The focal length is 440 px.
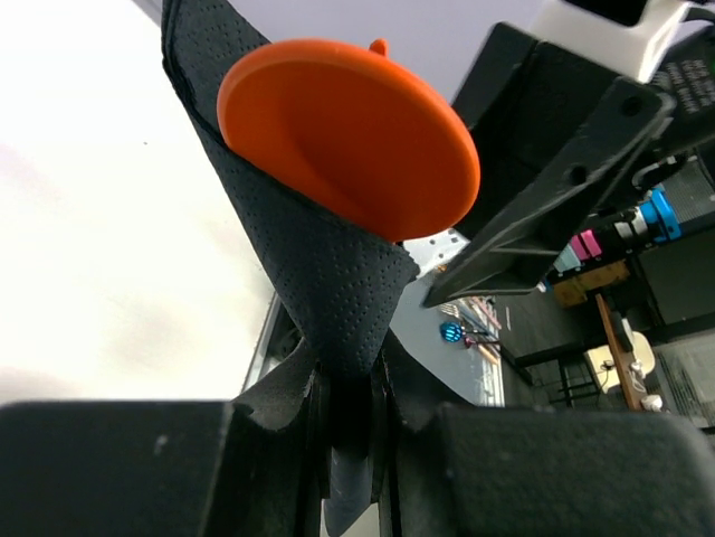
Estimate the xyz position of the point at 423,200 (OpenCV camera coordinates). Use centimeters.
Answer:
(1.2, -1.3, 8.4)

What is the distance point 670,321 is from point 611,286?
1.830 feet

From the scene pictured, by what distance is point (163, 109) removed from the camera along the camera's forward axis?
0.487 meters

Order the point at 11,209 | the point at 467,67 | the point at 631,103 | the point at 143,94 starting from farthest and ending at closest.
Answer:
the point at 467,67 → the point at 143,94 → the point at 11,209 → the point at 631,103

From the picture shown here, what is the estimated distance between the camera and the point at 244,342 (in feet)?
1.496

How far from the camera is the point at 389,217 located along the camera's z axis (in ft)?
0.289

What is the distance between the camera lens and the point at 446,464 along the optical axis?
0.106ft

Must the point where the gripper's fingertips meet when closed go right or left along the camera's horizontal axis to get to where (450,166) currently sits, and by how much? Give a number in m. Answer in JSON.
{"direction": "right", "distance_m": 0.020}

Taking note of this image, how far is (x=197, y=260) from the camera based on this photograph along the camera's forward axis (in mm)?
449

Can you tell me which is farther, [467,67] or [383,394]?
[467,67]

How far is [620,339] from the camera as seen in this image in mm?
2723

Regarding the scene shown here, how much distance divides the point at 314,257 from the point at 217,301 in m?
0.390

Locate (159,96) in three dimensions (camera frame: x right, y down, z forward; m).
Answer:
(-0.224, -0.195, 0.488)

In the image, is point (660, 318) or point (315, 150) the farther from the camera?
point (660, 318)

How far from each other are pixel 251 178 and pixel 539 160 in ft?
0.549

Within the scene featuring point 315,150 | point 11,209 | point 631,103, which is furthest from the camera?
point 11,209

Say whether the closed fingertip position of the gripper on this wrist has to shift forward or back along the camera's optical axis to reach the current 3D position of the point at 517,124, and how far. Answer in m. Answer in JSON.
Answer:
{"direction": "forward", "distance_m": 0.058}

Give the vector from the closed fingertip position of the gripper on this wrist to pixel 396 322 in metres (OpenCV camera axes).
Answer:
(0.063, 0.064, 0.548)

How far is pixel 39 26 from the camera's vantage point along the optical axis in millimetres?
406

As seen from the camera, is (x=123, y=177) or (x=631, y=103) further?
(x=123, y=177)

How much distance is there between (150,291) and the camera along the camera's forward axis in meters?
0.395

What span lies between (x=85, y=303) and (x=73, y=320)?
1.7cm

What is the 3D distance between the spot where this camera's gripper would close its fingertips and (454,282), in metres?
0.053

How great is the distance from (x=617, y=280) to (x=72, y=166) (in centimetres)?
465.8

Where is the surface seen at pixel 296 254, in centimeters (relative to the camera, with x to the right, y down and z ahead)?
(-1.2, -0.3, 8.5)

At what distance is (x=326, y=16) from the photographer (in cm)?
59.6
